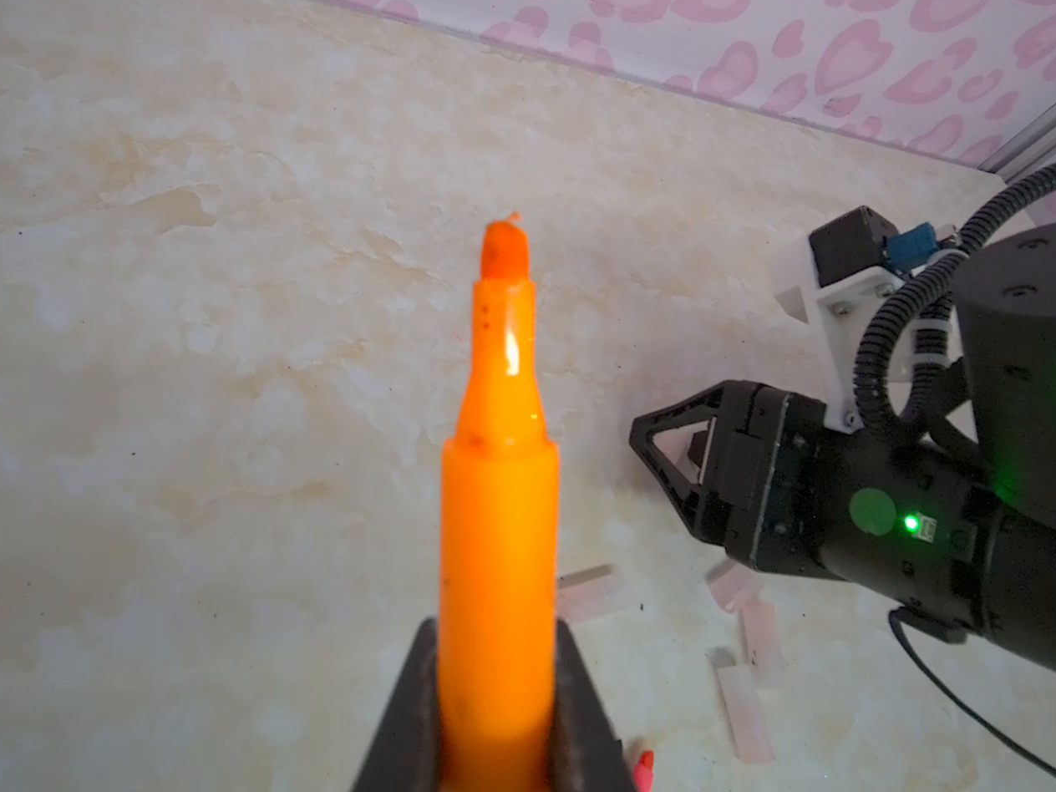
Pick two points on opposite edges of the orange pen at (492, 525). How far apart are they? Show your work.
Physical span ≈ 1.4 cm
Edge pixels: (441, 525), (557, 527)
Span in the image = √((557 − 441)² + (527 − 525)²) = 116 px
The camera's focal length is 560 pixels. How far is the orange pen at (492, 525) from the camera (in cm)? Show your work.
Distance from the camera = focal length × physical span ÷ span in the image = 560 × 1.4 ÷ 116 = 6.8 cm
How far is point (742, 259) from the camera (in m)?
0.44
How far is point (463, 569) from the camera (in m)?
0.07
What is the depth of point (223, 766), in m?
0.20
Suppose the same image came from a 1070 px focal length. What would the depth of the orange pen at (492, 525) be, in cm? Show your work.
Distance from the camera = focal length × physical span ÷ span in the image = 1070 × 1.4 ÷ 116 = 12.9 cm
